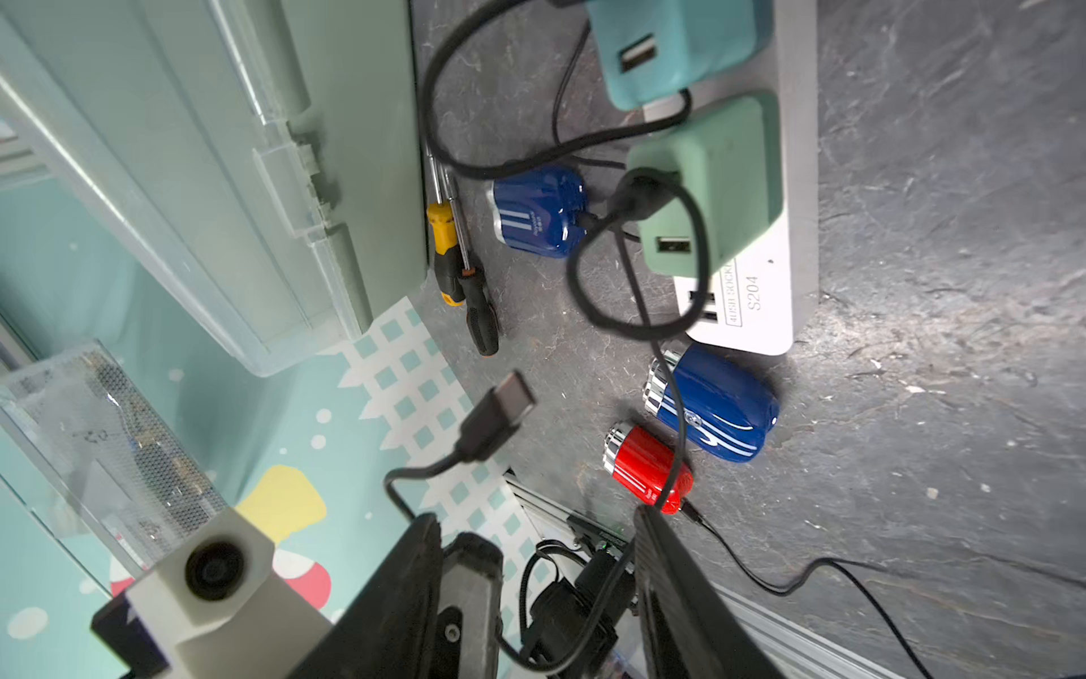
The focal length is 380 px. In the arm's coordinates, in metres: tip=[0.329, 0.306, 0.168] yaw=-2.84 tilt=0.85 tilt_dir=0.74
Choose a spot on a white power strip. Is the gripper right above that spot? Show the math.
White power strip: pixel (763, 288)
Where the gripper would land: (757, 299)
Offset right in the picture ≈ 0.001 m
Offset up in the picture ≈ 0.005 m
Picture right, in the arm's axes = (cos(yaw), sin(yaw)) = (cos(-2.84), sin(-2.84)) = (-0.955, -0.297)
Picture up, in the arm's axes = (-sin(yaw), cos(yaw)) = (0.297, -0.955)
Move = offset right · picture right + offset up · picture up = 0.001 · (-0.955, -0.297) + 0.005 · (0.297, -0.955) = (0.001, -0.005) m
New position = tip + move = (0.329, 0.306) + (0.001, -0.005) = (0.330, 0.301) m
Length of the move = √(0.001² + (-0.005)²) = 0.005 m
Lined up (within 0.02 m)? 0.005 < 0.02, so yes
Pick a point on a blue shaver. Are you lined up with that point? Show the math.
Blue shaver: pixel (537, 201)
Where the gripper would land: (757, 299)
Offset right in the picture ≈ -0.129 m
Offset up in the picture ≈ -0.008 m (measured in the arm's xy plane; from this camera angle, the point appears above the landing spot)
Picture right, in the arm's axes = (cos(yaw), sin(yaw)) = (cos(-2.84), sin(-2.84)) = (-0.955, -0.297)
Picture up, in the arm's axes = (-sin(yaw), cos(yaw)) = (0.297, -0.955)
Move = offset right · picture right + offset up · picture up = -0.129 · (-0.955, -0.297) + (-0.008) · (0.297, -0.955) = (0.121, 0.046) m
New position = tip + move = (0.329, 0.306) + (0.121, 0.046) = (0.450, 0.352) m
Length of the move = √(0.121² + 0.046²) = 0.129 m
Lined up (within 0.02 m)? 0.129 ≥ 0.02, so no
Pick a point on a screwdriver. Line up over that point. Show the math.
Screwdriver: pixel (473, 281)
Where the gripper would land: (757, 299)
Offset right in the picture ≈ -0.233 m
Offset up in the picture ≈ -0.133 m (measured in the arm's xy plane; from this camera angle, the point appears above the landing spot)
Picture right, in the arm's axes = (cos(yaw), sin(yaw)) = (cos(-2.84), sin(-2.84)) = (-0.955, -0.297)
Picture up, in the arm's axes = (-sin(yaw), cos(yaw)) = (0.297, -0.955)
Move = offset right · picture right + offset up · picture up = -0.233 · (-0.955, -0.297) + (-0.133) · (0.297, -0.955) = (0.183, 0.196) m
New position = tip + move = (0.329, 0.306) + (0.183, 0.196) = (0.512, 0.502) m
Length of the move = √(0.183² + 0.196²) = 0.268 m
Lined up to begin with (within 0.02 m)? 0.268 ≥ 0.02, so no
